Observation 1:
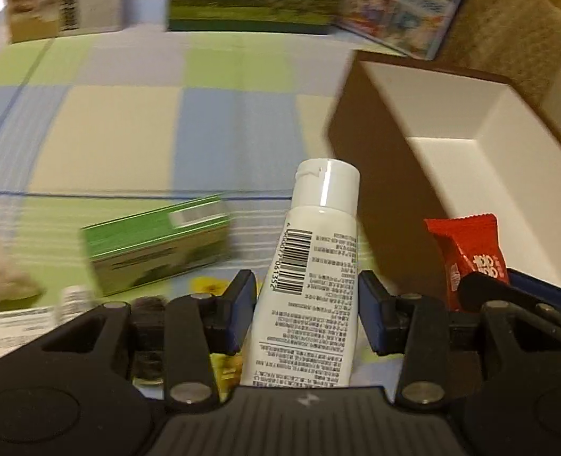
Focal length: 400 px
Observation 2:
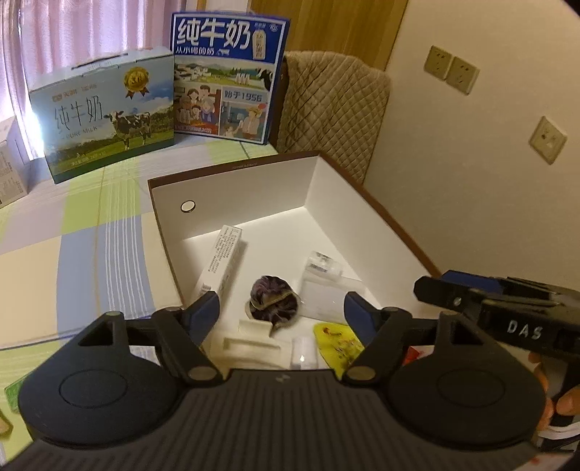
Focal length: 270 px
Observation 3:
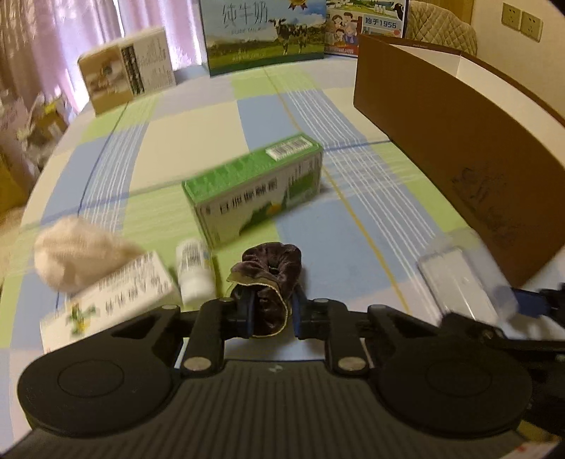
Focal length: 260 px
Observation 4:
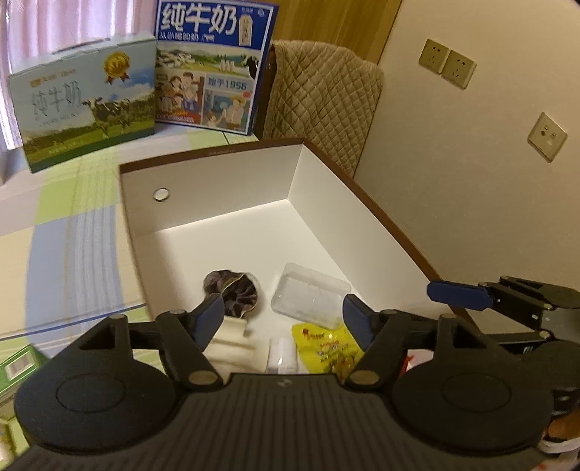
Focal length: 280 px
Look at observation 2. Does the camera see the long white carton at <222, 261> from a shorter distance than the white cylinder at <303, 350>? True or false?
False
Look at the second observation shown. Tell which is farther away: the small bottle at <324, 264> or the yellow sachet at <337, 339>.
The small bottle
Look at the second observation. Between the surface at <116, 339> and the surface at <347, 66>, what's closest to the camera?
The surface at <116, 339>
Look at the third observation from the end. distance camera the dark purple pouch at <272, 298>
296 millimeters
